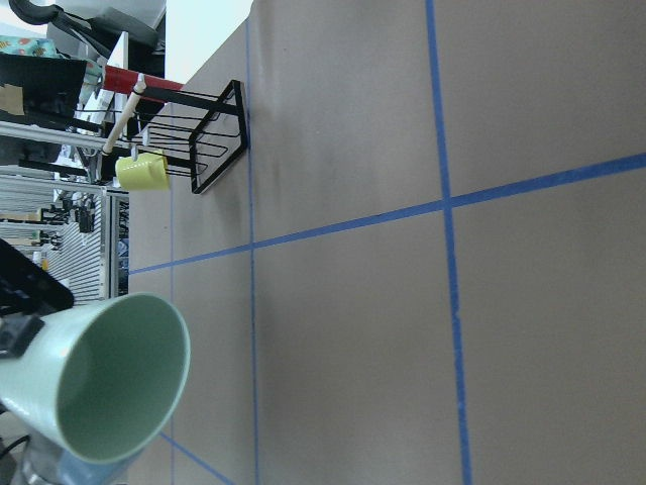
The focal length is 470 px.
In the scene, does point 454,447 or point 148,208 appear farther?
point 148,208

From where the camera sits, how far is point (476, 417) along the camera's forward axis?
399 millimetres

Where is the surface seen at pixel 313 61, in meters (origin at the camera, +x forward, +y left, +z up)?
(0.623, 0.013, 0.240)

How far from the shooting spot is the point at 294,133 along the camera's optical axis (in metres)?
0.66

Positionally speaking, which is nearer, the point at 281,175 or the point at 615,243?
the point at 615,243

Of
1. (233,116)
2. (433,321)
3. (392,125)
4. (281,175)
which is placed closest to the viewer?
(433,321)

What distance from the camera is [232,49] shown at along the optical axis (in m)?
0.83

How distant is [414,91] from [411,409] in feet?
1.05

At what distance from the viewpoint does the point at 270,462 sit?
67.0 centimetres

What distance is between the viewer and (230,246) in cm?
80.3

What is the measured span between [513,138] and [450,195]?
0.07m

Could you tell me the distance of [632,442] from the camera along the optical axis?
0.997 feet

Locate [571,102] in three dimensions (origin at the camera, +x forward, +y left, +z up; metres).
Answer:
(0.346, -0.185, 0.103)

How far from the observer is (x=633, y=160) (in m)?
0.31

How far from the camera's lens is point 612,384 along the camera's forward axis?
316 millimetres

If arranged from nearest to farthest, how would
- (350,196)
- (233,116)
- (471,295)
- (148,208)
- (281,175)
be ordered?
(471,295)
(350,196)
(281,175)
(233,116)
(148,208)

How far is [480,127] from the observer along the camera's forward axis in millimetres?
408

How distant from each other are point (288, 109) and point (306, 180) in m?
0.12

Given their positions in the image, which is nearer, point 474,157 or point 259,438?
point 474,157

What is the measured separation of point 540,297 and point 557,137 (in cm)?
12.3

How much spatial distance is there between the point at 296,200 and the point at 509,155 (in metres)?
0.32

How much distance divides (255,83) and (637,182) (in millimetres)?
588

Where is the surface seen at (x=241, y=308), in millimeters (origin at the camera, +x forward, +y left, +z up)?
(759, 133, -111)
